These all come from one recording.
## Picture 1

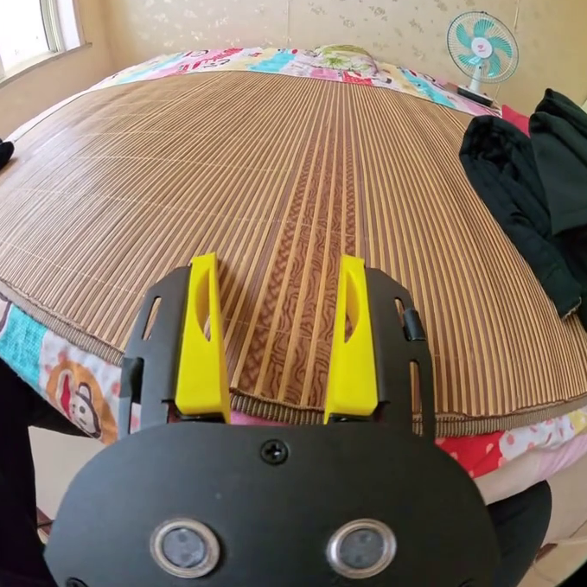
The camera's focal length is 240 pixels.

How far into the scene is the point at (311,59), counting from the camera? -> 88.1 cm
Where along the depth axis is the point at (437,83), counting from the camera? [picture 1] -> 90.0 cm
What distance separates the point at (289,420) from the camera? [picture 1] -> 13.7 cm
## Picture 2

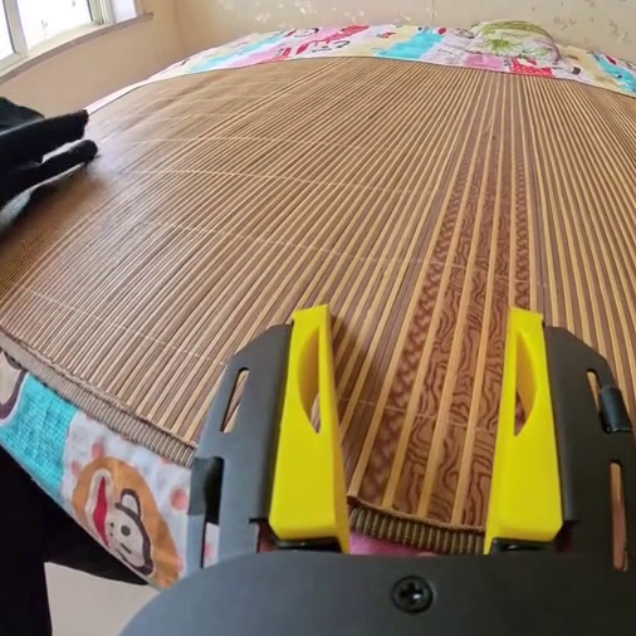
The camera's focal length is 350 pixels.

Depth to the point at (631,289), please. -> 17.5 cm
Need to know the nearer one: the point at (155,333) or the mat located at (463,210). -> The point at (155,333)
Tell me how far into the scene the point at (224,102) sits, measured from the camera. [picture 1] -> 42.1 cm
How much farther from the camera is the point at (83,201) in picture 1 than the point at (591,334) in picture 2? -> 5.9 cm
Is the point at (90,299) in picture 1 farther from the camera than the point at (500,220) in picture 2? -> No
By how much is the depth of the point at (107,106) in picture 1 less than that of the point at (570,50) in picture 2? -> 46.6 cm
